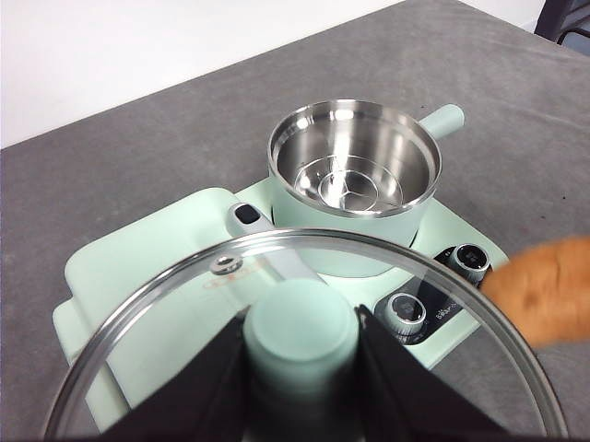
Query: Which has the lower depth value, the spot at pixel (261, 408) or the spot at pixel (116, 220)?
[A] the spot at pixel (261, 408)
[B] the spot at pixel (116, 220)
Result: A
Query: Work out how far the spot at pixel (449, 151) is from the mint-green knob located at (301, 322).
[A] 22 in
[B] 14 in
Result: A
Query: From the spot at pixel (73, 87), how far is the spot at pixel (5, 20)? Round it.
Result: 5 in
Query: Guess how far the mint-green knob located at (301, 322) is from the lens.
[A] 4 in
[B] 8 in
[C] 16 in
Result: A
